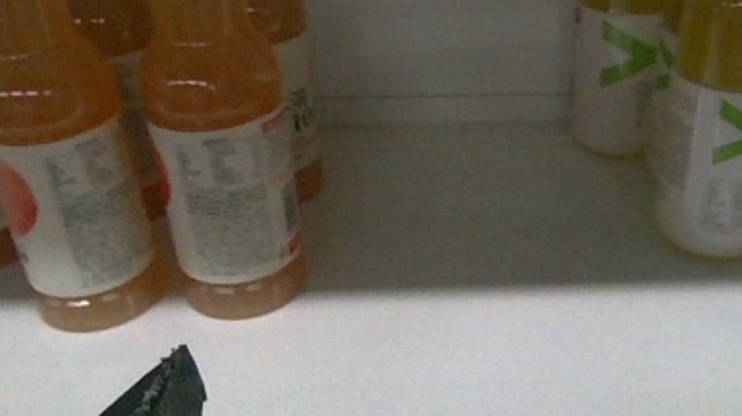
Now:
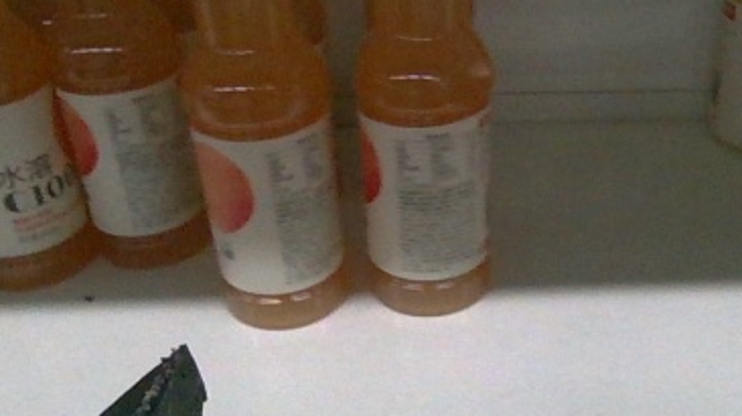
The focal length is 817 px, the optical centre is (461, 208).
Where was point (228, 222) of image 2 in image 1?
[18, 225]
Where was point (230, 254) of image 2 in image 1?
[26, 257]
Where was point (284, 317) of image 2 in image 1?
[90, 320]
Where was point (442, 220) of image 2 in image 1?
[235, 223]
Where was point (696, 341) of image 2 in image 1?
[495, 345]
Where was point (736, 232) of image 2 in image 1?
[570, 236]
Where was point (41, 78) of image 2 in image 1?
out of view
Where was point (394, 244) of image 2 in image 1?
[190, 248]
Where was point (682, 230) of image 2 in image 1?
[516, 234]
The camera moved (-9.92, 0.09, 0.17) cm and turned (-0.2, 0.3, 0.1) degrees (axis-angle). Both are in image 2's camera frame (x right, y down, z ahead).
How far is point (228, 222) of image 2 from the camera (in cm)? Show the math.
Match in image 1: (18, 225)
Lens distortion: small
With the camera's turn undone = (18, 225) rotated by (0.2, -0.3, -0.1) degrees = (13, 223)
Parallax in x = 13 - 228 = -215 px
Pixels from centre = 13 - 461 = -448 px
Depth = (focal length * move right - pixels from centre * move ahead) / parallax = (817 * (-9.92) - (-448) * 0.17) / (-215) = (-8104.64 - (-76.16)) / (-215) = -8028.48 / (-215) = 37.3 cm
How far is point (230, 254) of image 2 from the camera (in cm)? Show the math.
Match in image 1: (26, 257)
Lens distortion: small
With the camera's turn undone = (26, 257) rotated by (0.2, -0.3, -0.1) degrees = (21, 255)
Parallax in x = 21 - 230 = -209 px
Pixels from centre = 21 - 461 = -440 px
Depth = (focal length * move right - pixels from centre * move ahead) / parallax = (817 * (-9.92) - (-440) * 0.17) / (-209) = (-8104.64 - (-74.8)) / (-209) = -8029.84 / (-209) = 38.4 cm
